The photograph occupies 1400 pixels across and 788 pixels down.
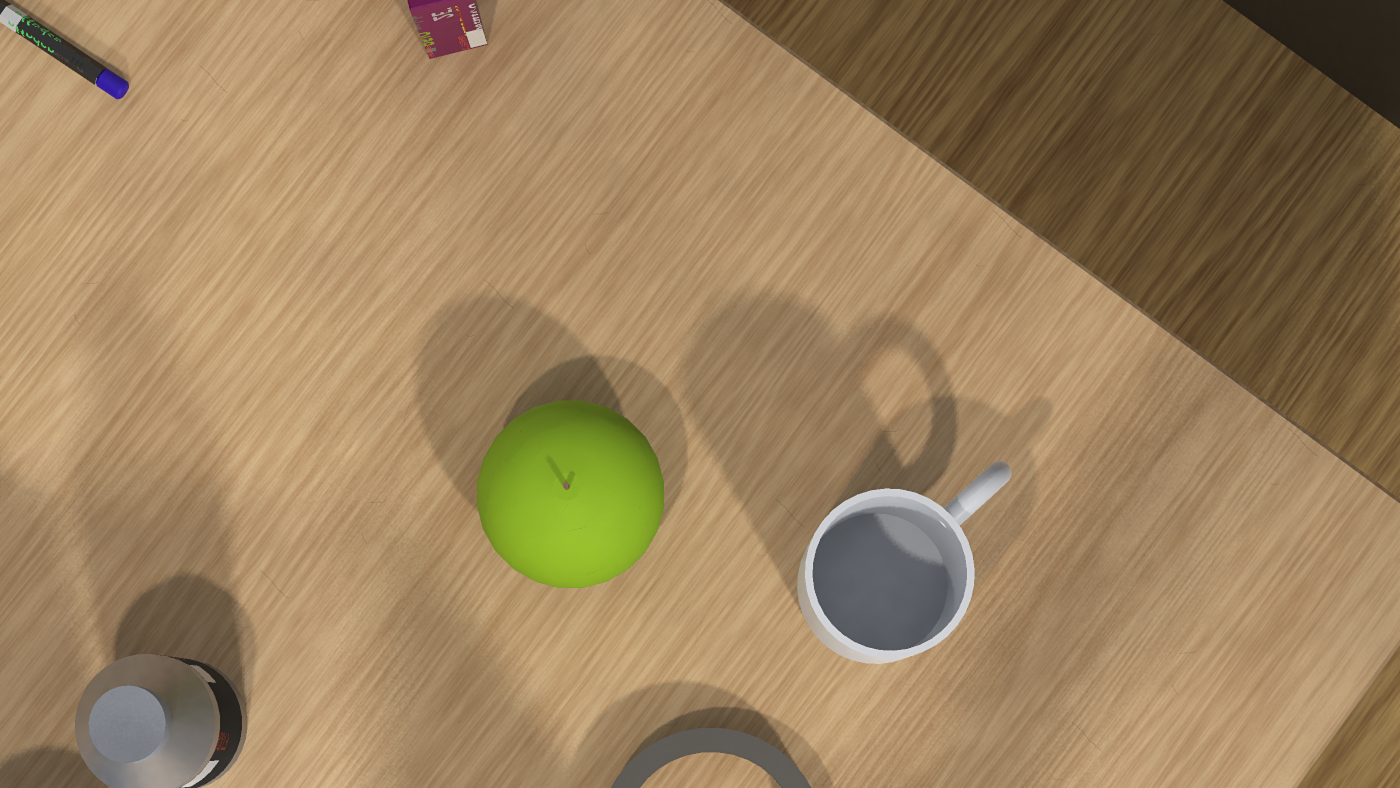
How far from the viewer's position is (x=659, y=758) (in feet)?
3.919

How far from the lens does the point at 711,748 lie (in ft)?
3.920

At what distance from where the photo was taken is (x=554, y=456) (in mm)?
1162

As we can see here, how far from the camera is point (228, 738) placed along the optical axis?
117.4cm

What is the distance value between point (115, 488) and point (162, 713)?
159 mm

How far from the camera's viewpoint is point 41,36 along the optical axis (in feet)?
4.092

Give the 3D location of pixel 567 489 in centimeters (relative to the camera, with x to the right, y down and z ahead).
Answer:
(-5.4, 3.9, 115.7)

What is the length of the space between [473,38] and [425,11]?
0.208 ft

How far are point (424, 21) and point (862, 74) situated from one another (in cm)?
76.0

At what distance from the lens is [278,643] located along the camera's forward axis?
1224mm

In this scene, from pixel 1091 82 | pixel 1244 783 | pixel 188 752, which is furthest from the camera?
pixel 1091 82

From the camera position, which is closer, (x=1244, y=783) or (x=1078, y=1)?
(x=1244, y=783)

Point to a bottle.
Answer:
(160, 723)

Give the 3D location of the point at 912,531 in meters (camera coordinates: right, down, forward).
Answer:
(0.092, 0.060, 1.226)

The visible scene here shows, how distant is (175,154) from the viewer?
1250mm

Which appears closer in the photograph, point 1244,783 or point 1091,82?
point 1244,783

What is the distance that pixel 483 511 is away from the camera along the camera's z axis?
1.179 m

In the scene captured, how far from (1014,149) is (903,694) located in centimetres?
75.8
